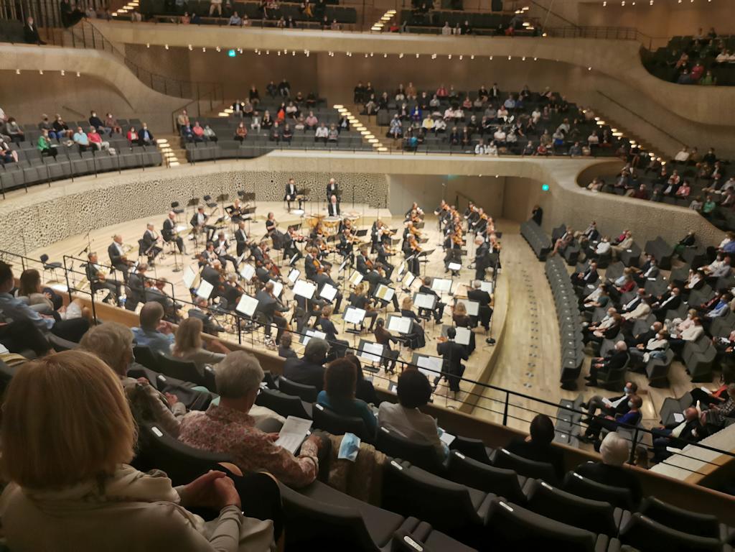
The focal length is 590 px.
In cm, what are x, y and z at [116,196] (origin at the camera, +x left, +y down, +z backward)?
(714, -226, -1688)

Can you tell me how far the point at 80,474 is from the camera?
5.01ft

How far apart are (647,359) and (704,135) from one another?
1356cm

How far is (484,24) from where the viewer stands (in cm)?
2406

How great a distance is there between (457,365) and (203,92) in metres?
19.7

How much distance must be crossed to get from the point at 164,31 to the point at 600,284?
16.7 metres

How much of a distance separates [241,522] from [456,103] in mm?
22824

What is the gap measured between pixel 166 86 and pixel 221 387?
76.7ft

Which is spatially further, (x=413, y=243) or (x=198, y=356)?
(x=413, y=243)

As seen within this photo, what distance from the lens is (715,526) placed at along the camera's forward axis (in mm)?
3754

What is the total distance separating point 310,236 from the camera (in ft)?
50.2

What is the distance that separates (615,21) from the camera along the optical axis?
23.6 meters

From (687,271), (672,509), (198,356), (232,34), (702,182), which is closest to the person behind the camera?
(672,509)

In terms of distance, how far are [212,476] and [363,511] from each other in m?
1.22

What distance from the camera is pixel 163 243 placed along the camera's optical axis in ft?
50.9

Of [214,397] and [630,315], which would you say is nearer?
[214,397]

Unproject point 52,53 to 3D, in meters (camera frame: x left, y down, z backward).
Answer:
(9.11, -6.43, -17.16)

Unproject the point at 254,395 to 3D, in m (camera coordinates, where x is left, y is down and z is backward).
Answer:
(0.56, 0.59, -2.92)

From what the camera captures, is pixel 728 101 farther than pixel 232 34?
No

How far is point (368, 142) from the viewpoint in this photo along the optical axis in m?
22.3

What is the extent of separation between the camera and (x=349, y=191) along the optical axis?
22.3 metres

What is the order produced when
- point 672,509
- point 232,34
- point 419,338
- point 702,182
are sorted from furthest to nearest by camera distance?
point 232,34, point 702,182, point 419,338, point 672,509

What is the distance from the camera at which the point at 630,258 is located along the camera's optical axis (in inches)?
589
